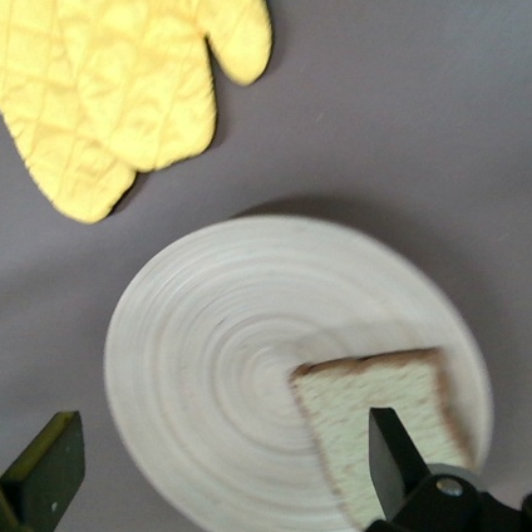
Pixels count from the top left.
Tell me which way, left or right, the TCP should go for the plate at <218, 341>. Left.
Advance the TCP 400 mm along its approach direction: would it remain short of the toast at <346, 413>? no
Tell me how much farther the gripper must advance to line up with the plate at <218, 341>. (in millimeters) About 230 mm along the axis.
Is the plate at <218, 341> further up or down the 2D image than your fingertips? In the 2D image, the plate at <218, 341> appears further up.
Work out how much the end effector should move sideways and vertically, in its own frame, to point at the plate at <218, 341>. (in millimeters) Move 20 mm to the left and 49 mm down.
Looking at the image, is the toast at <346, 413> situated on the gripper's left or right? The toast at <346, 413>? right.
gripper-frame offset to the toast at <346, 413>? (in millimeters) The TCP reaches the toast at <346, 413> after a tool-frame translation of 78 mm to the right, 90 mm down and 186 mm forward.
